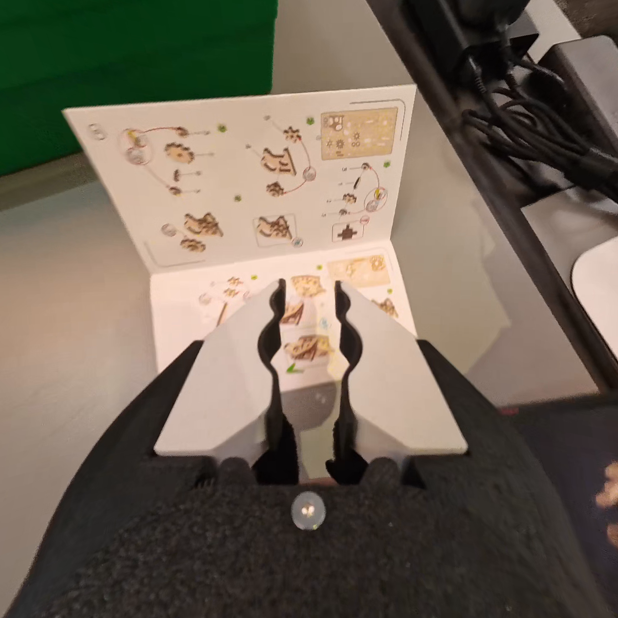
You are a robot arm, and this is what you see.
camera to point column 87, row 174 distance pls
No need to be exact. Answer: 0.20 meters
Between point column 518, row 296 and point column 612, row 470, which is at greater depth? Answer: point column 518, row 296
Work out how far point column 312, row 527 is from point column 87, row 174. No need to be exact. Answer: 0.25 meters
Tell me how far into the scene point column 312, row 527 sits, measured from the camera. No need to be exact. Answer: 0.05 meters
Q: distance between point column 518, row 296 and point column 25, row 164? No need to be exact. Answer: 0.35 meters
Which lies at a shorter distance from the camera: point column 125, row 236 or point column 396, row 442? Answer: point column 396, row 442
